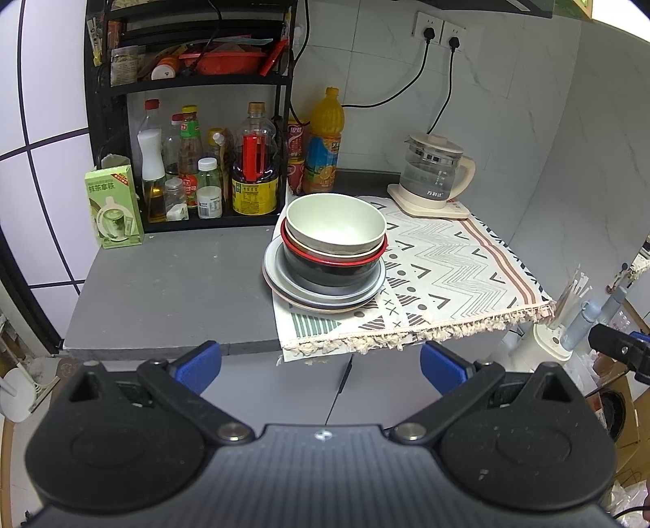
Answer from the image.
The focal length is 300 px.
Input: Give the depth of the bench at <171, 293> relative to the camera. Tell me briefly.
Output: Around 45.7 centimetres.
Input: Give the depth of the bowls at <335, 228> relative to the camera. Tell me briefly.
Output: Around 50.2 centimetres.
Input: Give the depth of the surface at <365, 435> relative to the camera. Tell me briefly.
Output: Around 5.8 centimetres.
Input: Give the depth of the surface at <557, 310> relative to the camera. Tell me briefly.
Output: Around 82.2 centimetres.
